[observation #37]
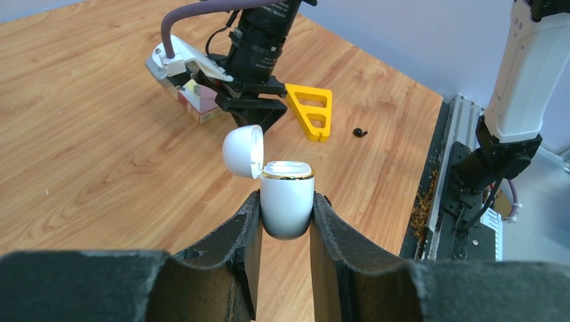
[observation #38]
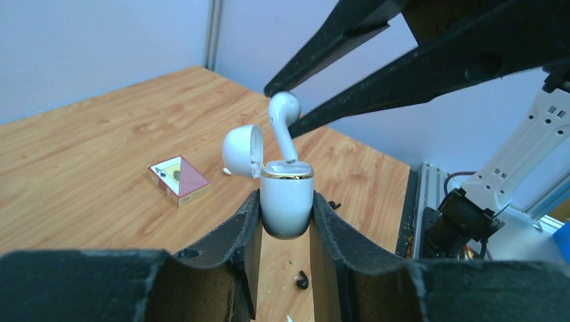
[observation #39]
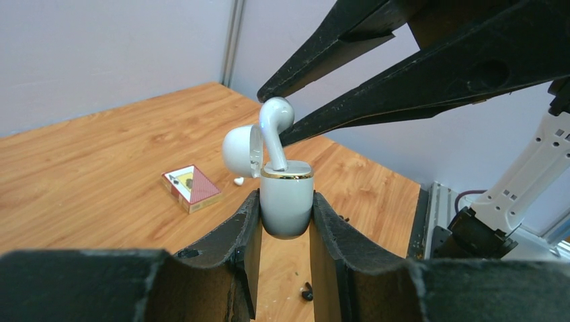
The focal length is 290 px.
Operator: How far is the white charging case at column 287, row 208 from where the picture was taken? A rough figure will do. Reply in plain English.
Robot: It's roughly 11 centimetres from the lens.
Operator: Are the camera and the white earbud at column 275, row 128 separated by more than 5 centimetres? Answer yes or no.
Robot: Yes
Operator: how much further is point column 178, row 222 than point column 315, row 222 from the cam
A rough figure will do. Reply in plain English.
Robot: Around 35 centimetres deeper.
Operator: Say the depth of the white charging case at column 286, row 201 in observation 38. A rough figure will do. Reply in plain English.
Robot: It's roughly 11 centimetres from the lens.
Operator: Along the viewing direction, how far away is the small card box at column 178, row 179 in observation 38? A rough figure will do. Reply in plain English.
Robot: Estimated at 49 centimetres.
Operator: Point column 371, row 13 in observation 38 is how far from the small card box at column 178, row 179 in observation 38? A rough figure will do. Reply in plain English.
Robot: 45 centimetres or so.
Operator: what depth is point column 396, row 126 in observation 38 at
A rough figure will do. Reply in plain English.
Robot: 81 centimetres or so.
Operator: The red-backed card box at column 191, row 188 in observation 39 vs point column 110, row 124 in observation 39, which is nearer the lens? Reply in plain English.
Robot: The red-backed card box at column 191, row 188 in observation 39, by the look of it.
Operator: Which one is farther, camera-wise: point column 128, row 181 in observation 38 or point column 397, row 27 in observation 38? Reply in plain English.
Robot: Looks like point column 397, row 27 in observation 38.
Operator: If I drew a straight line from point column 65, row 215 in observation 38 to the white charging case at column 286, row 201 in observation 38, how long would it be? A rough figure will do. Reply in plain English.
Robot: Just about 44 centimetres.
